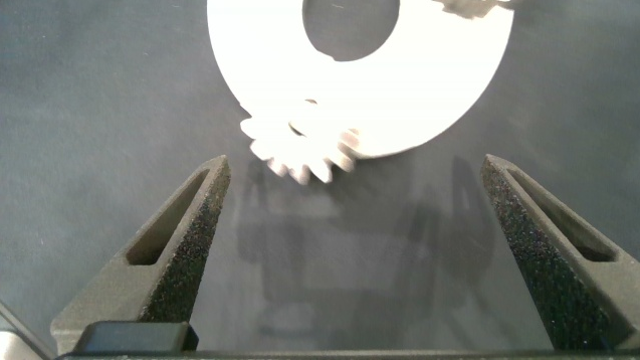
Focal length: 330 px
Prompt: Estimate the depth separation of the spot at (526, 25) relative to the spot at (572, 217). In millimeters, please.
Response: about 59 mm

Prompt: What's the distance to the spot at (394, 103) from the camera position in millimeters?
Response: about 152 mm

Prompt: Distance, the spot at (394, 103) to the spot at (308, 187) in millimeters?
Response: about 60 mm

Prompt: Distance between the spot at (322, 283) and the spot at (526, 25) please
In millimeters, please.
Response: about 160 mm

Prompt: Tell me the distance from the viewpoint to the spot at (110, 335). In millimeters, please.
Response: about 61 mm

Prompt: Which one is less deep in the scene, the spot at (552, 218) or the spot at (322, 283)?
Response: the spot at (552, 218)

